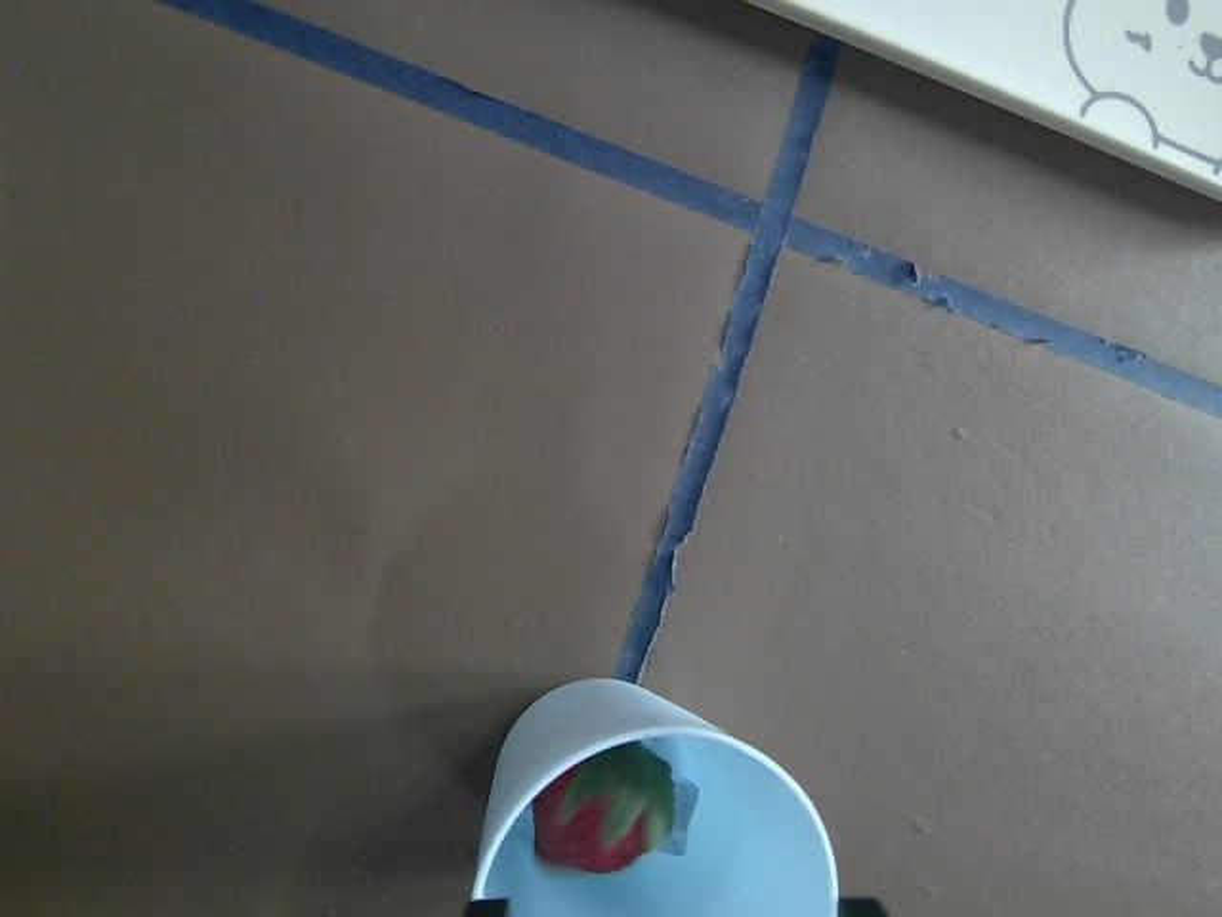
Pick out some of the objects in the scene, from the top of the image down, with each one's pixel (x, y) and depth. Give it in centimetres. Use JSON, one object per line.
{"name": "blue tape", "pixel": [283, 31], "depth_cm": 24.3}
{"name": "blue tape", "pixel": [818, 69], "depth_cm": 27.2}
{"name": "white board", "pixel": [1138, 81], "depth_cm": 29.2}
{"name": "blue tape", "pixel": [820, 243], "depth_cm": 27.3}
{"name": "red toy strawberry", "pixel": [615, 807], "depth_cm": 24.5}

